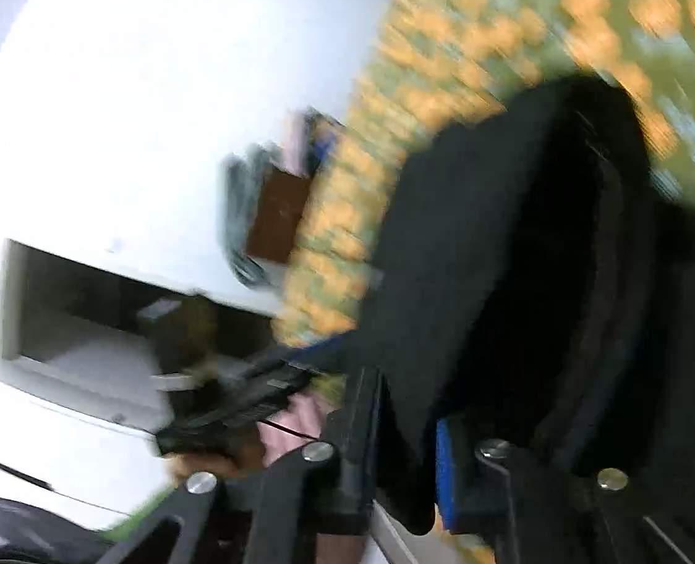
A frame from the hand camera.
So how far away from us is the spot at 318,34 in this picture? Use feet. From the viewpoint of this photo, the spot at 318,34 is 6.3 ft away.
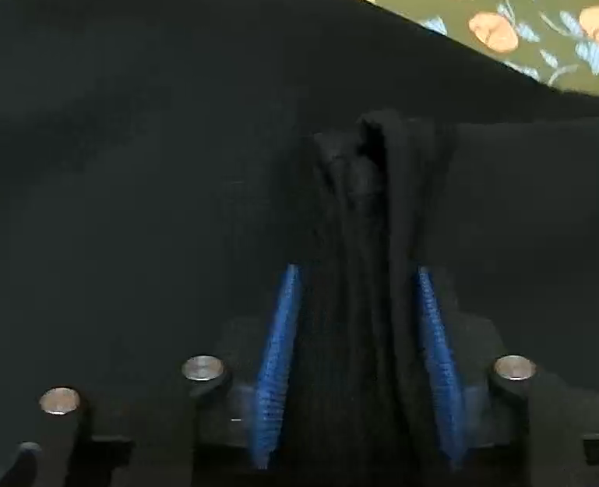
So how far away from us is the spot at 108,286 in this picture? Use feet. From the viewpoint of this photo, the spot at 108,286 is 0.5 ft away.
